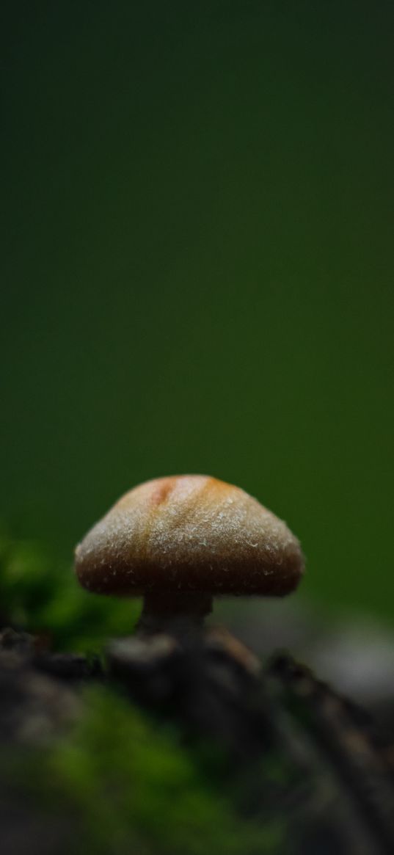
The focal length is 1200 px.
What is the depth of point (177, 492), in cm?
11.2
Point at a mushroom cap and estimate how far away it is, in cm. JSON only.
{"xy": [190, 542], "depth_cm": 10.8}
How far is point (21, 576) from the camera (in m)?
0.137
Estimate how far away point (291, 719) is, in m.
0.084
